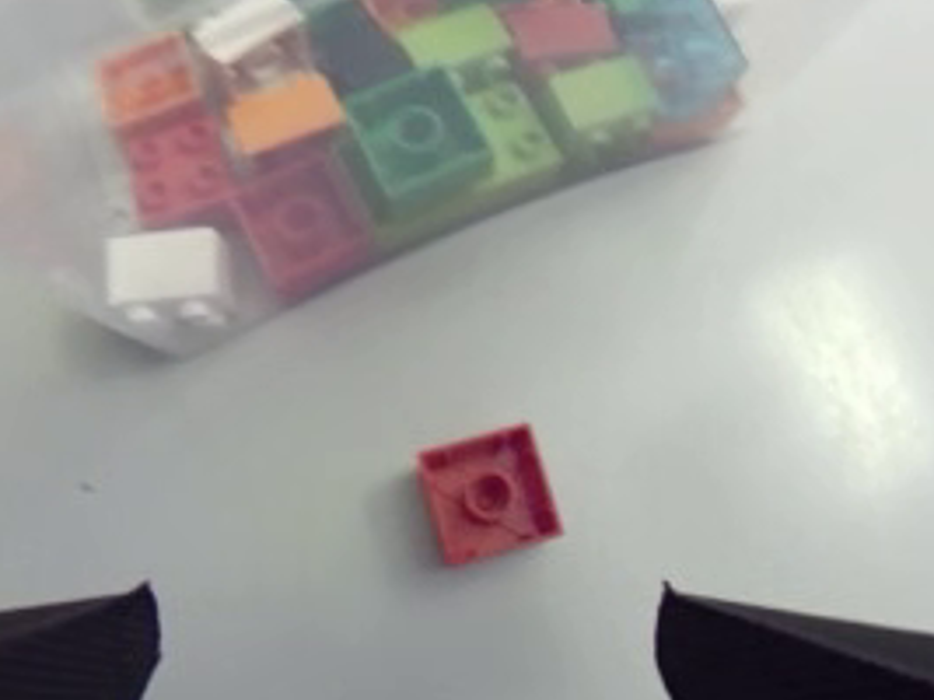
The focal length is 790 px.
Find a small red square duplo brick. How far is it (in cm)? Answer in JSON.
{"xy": [487, 495], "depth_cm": 21.6}
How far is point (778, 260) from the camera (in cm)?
24.4
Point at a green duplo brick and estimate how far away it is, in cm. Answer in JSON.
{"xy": [425, 152], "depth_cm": 17.6}
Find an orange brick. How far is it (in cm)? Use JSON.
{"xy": [292, 110], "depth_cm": 13.3}
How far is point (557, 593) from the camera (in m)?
0.22
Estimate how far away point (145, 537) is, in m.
0.23
